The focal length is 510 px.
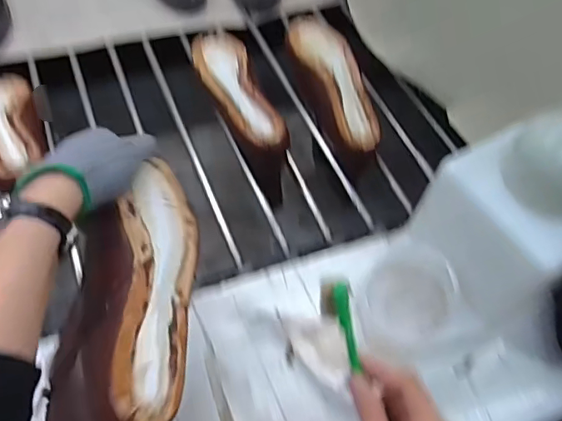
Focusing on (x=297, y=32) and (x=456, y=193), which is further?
(x=297, y=32)

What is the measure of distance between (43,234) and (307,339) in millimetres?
276

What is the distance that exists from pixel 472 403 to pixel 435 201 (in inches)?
7.80

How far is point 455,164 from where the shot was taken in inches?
18.26

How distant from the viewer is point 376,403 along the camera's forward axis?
38.4 cm

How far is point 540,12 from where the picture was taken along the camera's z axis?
48.7cm

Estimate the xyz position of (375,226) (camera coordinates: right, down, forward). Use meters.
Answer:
(0.119, 0.020, 0.649)

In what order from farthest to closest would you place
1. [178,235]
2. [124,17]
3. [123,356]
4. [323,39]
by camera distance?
1. [124,17]
2. [323,39]
3. [178,235]
4. [123,356]

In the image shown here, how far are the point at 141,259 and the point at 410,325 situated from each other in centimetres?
27.0

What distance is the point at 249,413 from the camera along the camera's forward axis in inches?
19.23

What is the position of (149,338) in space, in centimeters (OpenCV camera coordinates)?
(-9.4, 9.1, 37.2)

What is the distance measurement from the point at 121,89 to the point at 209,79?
0.529 ft

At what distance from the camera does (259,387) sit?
50.2cm

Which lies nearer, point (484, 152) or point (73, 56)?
point (484, 152)

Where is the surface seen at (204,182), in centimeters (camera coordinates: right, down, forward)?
(-10.0, -3.7, 67.5)

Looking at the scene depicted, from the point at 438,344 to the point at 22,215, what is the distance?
0.387 m

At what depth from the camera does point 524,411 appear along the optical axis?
1.666 feet

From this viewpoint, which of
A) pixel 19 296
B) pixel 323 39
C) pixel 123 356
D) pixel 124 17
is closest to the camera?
pixel 19 296

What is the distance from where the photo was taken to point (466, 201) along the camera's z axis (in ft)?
1.501

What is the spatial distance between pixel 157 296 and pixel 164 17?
60.4cm

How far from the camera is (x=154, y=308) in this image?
385 mm

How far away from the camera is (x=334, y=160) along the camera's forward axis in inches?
28.03

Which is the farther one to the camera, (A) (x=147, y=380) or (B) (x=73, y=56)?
(B) (x=73, y=56)
